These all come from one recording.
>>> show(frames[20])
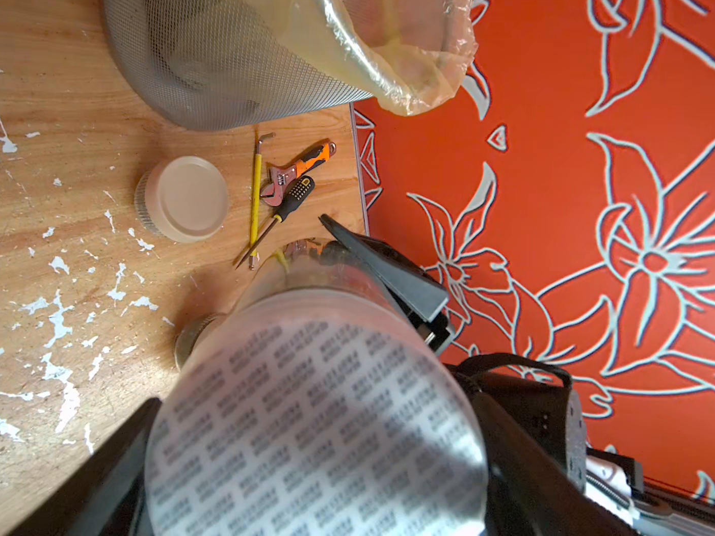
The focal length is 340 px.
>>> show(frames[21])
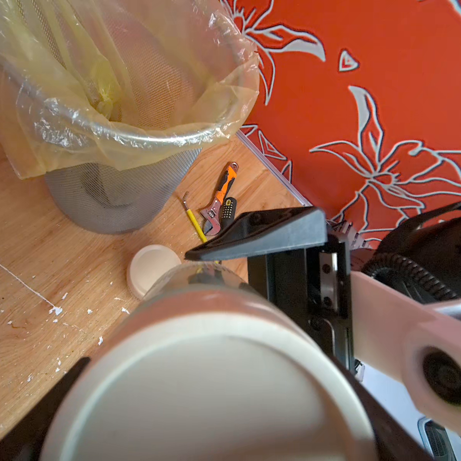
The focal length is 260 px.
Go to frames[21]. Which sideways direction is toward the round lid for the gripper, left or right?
left

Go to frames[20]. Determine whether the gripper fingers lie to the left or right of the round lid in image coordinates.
right

